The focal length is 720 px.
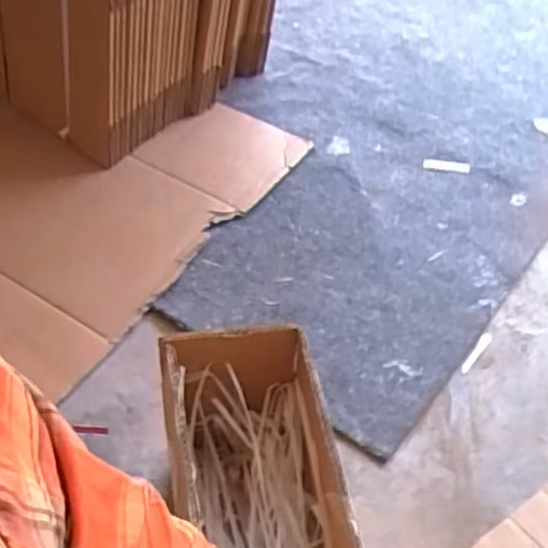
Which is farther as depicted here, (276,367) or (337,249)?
(337,249)

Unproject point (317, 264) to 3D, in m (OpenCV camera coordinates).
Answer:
(0.064, -0.012, 1.107)

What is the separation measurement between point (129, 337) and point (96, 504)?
669 mm

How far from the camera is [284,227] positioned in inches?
44.87

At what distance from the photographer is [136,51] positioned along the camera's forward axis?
3.729 ft

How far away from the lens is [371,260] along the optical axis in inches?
43.74

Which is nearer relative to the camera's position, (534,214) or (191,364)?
(191,364)

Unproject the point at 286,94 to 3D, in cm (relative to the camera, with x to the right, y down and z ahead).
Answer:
(2.2, -33.0, 138.8)

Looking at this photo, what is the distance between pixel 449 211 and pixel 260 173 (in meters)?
0.315

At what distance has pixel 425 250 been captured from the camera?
113.8cm

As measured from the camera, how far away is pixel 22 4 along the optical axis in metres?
1.171

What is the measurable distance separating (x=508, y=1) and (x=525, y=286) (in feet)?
2.789

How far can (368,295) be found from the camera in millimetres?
1062

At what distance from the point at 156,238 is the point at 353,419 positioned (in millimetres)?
424

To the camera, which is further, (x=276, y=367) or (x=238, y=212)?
(x=238, y=212)

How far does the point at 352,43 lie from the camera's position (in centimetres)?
151.7

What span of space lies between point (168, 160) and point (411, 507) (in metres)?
0.691

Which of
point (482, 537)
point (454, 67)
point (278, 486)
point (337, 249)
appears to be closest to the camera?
point (278, 486)

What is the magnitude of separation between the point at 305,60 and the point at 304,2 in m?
0.234

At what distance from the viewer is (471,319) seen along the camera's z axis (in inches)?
41.29

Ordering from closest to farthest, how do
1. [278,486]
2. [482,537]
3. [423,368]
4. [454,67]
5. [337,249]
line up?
1. [278,486]
2. [482,537]
3. [423,368]
4. [337,249]
5. [454,67]

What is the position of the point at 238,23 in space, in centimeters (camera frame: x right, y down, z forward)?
(-6.3, -42.4, 128.2)

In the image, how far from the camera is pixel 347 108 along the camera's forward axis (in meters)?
1.371
